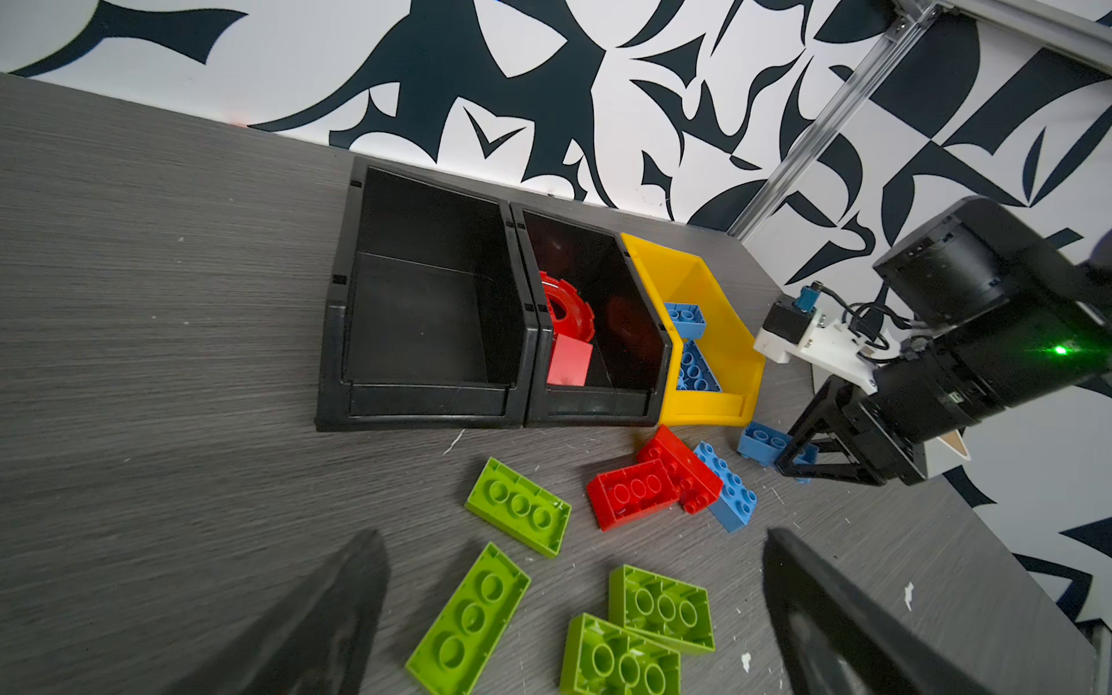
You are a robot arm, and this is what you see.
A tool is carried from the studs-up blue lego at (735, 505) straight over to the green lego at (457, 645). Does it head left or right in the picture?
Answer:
Left.
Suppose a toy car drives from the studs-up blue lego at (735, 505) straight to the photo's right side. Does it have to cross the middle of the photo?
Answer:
No.
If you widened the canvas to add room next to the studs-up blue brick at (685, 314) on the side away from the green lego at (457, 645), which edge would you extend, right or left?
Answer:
Right.
